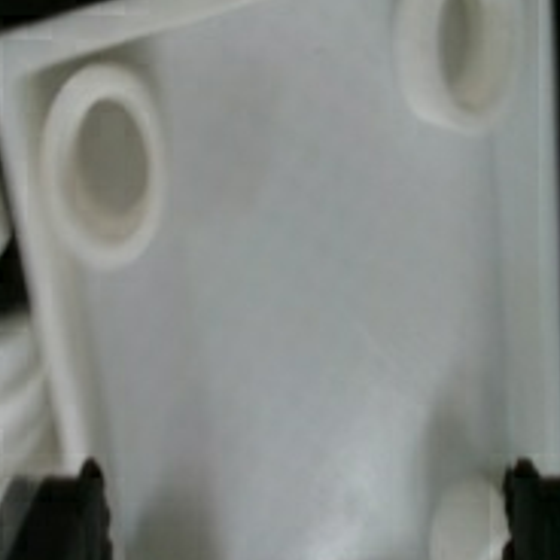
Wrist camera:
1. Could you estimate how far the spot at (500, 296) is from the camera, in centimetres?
18.7
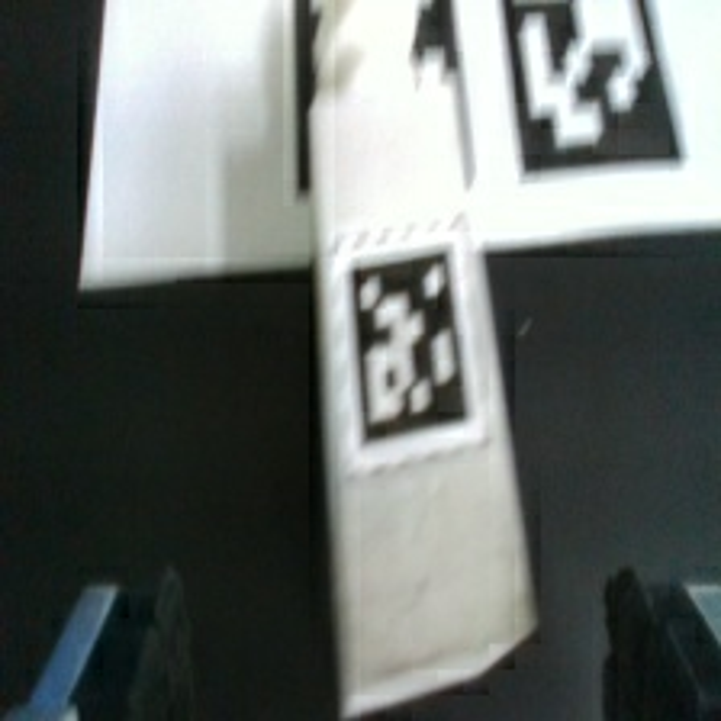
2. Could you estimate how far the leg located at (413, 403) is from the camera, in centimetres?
8.7
